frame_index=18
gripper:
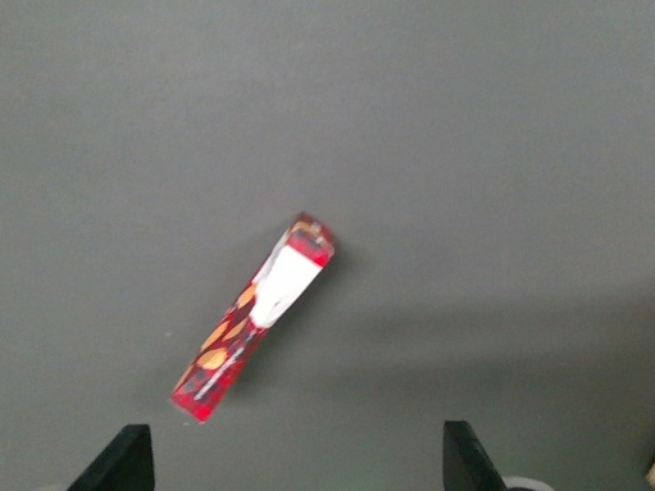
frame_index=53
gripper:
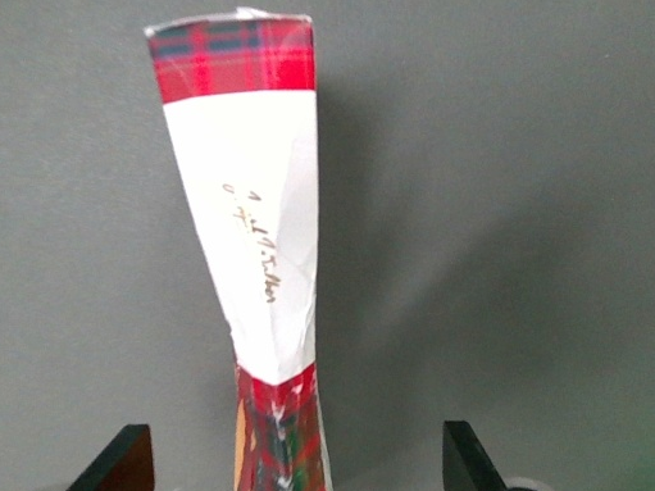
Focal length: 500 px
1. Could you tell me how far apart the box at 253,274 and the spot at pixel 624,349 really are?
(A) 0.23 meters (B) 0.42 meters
(A)
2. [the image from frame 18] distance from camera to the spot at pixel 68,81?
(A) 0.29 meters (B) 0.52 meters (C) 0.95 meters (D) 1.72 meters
(B)
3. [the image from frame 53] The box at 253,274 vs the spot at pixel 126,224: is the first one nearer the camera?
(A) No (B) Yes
(B)
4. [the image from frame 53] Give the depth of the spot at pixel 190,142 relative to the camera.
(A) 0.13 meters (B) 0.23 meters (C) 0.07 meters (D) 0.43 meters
(A)
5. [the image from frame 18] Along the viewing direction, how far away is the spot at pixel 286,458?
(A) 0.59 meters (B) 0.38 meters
(A)
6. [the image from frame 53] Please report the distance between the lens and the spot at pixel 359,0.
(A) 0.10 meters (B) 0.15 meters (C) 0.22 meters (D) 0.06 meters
(C)
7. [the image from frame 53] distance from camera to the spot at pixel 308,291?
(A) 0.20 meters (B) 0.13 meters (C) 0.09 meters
(B)
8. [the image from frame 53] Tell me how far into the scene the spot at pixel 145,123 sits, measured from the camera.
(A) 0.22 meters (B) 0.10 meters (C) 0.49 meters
(A)
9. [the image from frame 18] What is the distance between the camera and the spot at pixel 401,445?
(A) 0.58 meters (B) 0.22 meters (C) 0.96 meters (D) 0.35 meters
(A)
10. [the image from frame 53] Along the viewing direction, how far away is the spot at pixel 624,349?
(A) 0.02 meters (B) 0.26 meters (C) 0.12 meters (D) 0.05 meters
(B)
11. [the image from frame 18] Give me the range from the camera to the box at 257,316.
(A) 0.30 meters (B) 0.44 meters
(B)
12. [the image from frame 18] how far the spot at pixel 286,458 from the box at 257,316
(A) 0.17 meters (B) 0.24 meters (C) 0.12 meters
(B)
